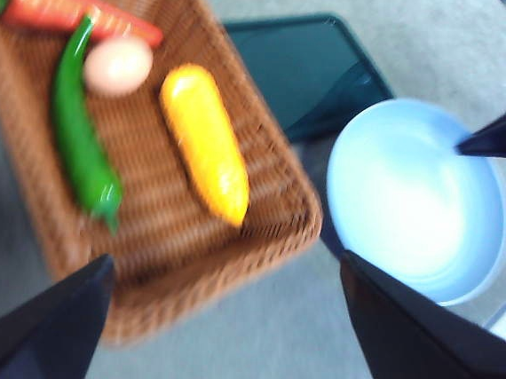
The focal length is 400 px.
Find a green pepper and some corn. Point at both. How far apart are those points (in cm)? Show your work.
Green pepper: at (81, 139), depth ≈ 29.0 cm
Corn: at (203, 158), depth ≈ 31.7 cm
Difference across the image ≈ 8.7 cm
Depth difference = 31.7 - 29.0 = 2.7 cm
Total distance = √(difference across the image² + depth difference²) = √(8.7² + 2.7²) = 9.1 cm
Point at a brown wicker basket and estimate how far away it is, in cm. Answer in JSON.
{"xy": [160, 264], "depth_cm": 30.3}
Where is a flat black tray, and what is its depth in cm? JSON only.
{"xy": [302, 69], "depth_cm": 49.1}
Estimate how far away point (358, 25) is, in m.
0.598
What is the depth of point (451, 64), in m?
0.655
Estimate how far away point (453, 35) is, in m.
0.706
